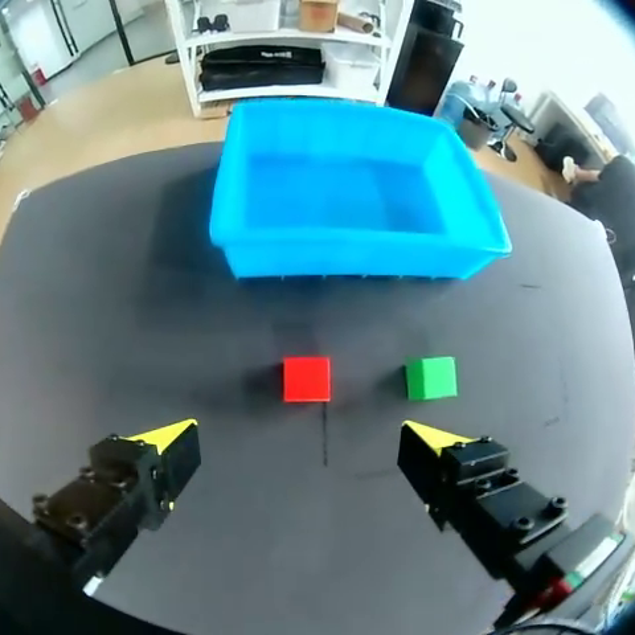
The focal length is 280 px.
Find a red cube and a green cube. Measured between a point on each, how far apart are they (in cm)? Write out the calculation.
Red cube: at (307, 379), depth ≈ 18.1 cm
Green cube: at (431, 379), depth ≈ 18.1 cm
Gap across the image ≈ 9.0 cm
Depth gap = 18.1 - 18.1 = 0.0 cm
Total distance = √(gap across the image² + depth gap²) = √(9.0² + 0.0²) = 9.0 cm
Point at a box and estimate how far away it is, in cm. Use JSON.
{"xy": [352, 250], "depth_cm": 18.5}
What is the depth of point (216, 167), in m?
0.263
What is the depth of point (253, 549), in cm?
16.8
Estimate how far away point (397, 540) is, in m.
0.172
